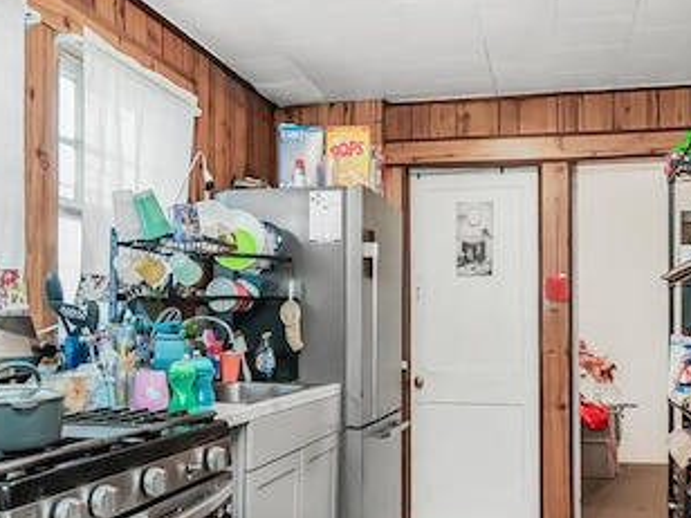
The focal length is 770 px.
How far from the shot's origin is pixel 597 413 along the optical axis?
514cm

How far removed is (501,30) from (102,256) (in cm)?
185

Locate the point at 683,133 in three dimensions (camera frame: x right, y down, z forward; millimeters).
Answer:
(1704, -619, 3956)

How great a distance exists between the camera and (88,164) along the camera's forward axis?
268 centimetres

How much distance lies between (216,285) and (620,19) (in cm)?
192

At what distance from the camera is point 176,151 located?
322cm

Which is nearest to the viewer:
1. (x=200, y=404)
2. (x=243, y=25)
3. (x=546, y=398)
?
(x=200, y=404)

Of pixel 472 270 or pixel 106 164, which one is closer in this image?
pixel 106 164

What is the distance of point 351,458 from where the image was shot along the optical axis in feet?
10.4

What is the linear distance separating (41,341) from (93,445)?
983 mm

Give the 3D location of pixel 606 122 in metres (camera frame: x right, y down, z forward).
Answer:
(1.34, -0.69, 4.04)

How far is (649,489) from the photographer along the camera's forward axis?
518 centimetres

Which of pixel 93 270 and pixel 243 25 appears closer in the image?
pixel 93 270

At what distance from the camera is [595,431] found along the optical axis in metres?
5.38

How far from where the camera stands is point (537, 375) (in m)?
4.09

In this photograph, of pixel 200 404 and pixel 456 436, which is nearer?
pixel 200 404

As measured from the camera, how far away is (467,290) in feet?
14.0

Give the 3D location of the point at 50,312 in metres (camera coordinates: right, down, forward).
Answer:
(-0.93, 0.18, 2.45)

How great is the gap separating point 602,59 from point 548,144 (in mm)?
574

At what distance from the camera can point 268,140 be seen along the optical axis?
14.1 ft

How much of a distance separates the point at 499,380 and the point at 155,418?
2655 mm

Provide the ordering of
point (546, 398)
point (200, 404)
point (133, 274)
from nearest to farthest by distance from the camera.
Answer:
1. point (200, 404)
2. point (133, 274)
3. point (546, 398)

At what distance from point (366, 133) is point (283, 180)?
455mm
